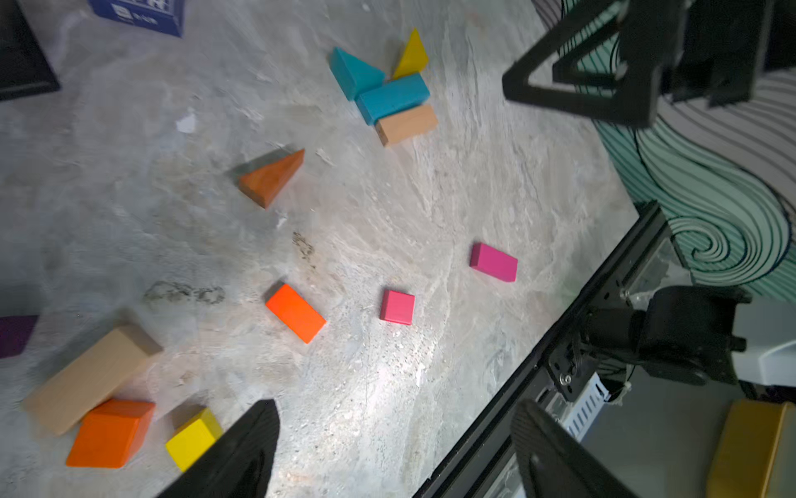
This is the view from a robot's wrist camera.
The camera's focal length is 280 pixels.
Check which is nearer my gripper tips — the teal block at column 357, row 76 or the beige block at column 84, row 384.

Should be the beige block.

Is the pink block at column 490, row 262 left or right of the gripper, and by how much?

Roughly 11.9 cm right.

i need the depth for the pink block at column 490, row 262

I'd estimate 33.7 cm.

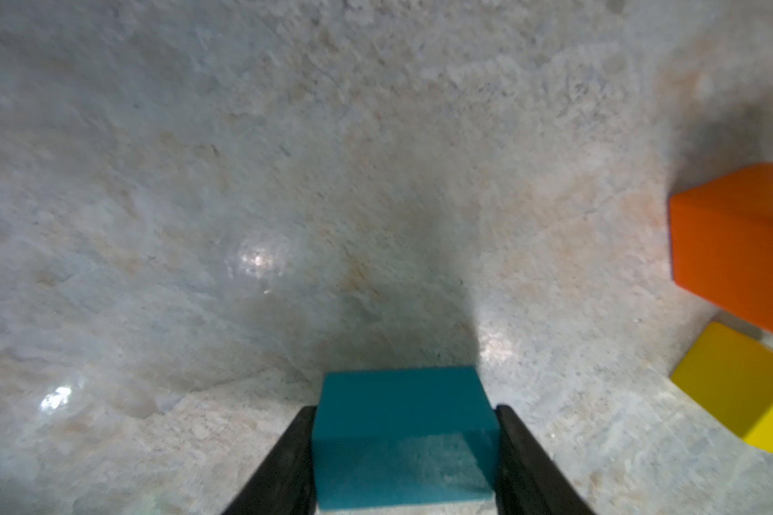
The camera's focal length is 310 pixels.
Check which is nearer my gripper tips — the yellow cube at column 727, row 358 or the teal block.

Should be the teal block.

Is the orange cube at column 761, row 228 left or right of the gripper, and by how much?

Roughly 8.1 cm right.

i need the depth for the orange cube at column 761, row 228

I'd estimate 7.0 cm.

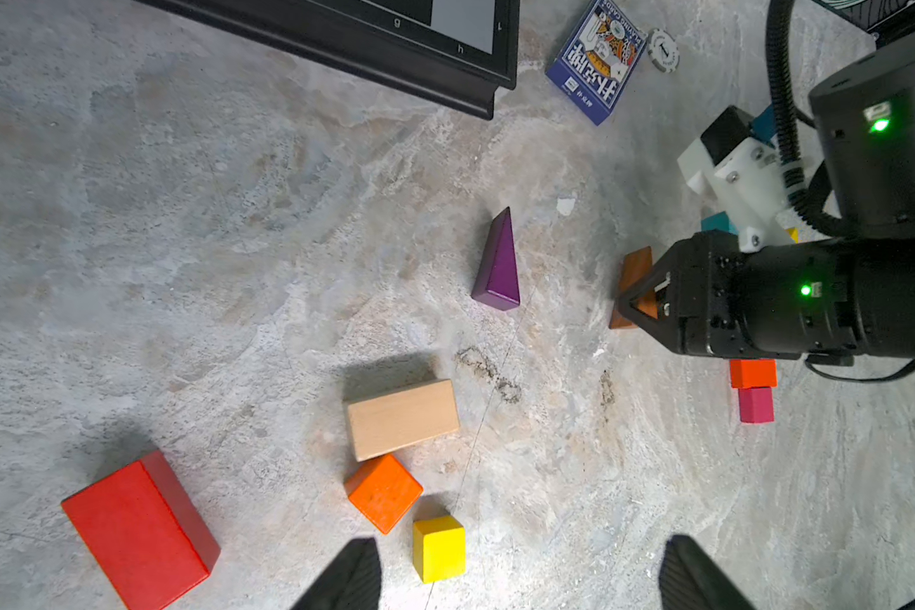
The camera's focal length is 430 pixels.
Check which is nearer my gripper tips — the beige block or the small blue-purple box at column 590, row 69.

Should be the beige block.

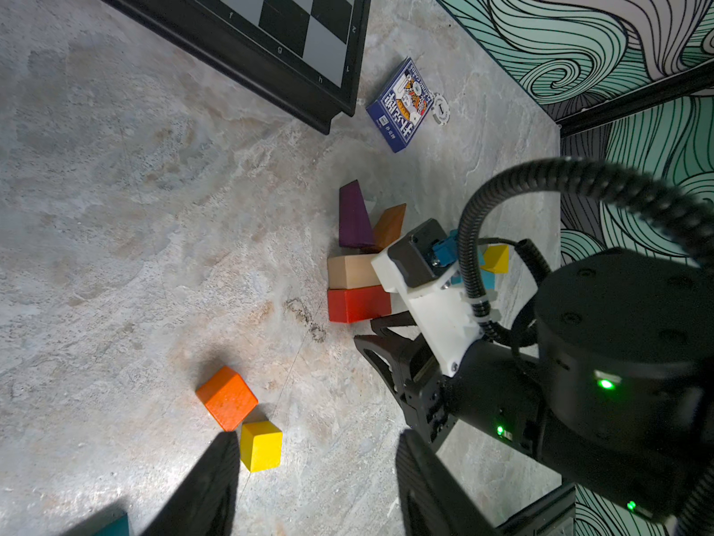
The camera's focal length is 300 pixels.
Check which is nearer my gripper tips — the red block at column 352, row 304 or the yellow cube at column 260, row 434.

Should be the yellow cube.

